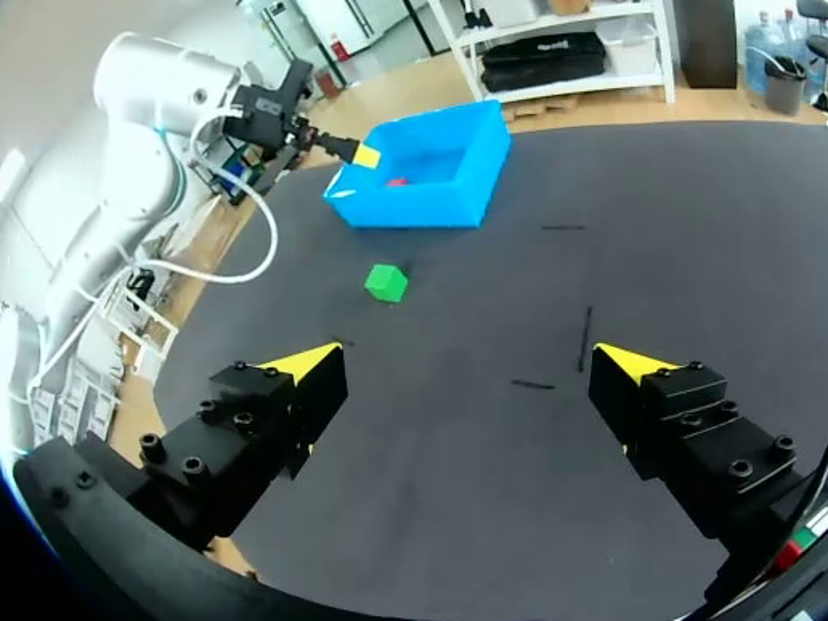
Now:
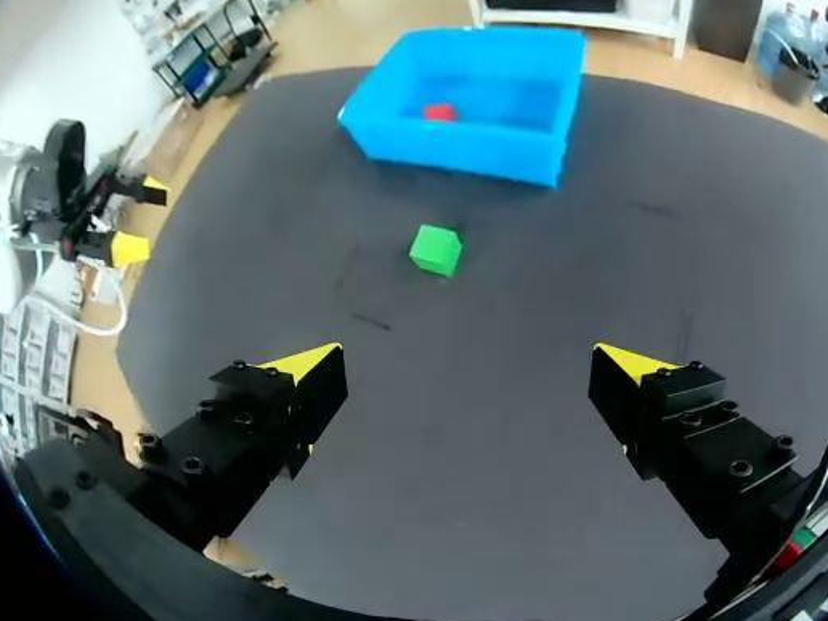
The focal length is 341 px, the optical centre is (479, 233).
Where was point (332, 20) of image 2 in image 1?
[354, 118]
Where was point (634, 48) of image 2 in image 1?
[629, 103]
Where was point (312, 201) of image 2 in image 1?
[311, 262]
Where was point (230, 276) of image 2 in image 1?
[249, 322]
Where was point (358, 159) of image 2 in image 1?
[344, 228]
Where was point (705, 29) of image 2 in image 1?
[690, 66]
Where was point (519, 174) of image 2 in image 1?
[451, 220]
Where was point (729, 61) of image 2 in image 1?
[721, 91]
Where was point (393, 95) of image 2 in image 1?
[369, 176]
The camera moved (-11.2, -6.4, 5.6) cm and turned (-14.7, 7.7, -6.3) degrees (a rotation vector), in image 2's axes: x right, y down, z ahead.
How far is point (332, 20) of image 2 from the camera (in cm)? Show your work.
Same point in image 1: (354, 118)
Lens distortion: too large to triangulate
Depth by eye ≈ 228.1 cm
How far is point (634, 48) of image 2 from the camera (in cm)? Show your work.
Same point in image 1: (629, 103)
Lens distortion: too large to triangulate
Depth by eye ≈ 142.3 cm
